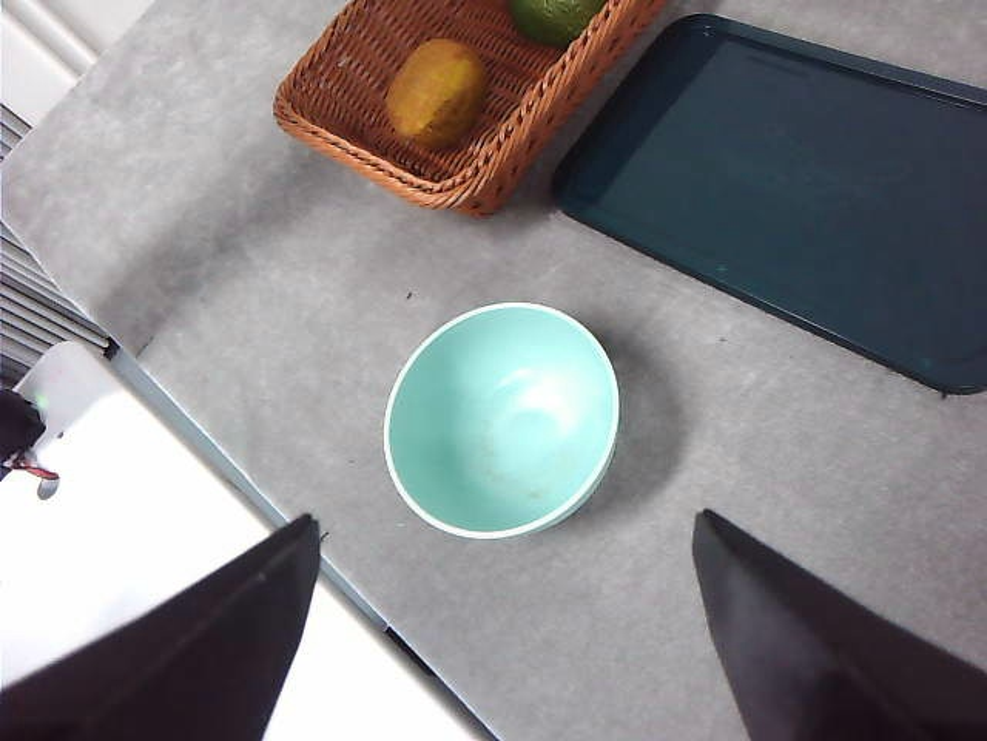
The approach-axis offset between the TCP and the flat dark rectangular tray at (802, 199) is 29 centimetres.
The horizontal and vertical correction to target the flat dark rectangular tray is 16 centimetres to the right and 2 centimetres up.
The forward offset of the bowl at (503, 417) from the gripper's fingertips along the tool axis is 25 centimetres.
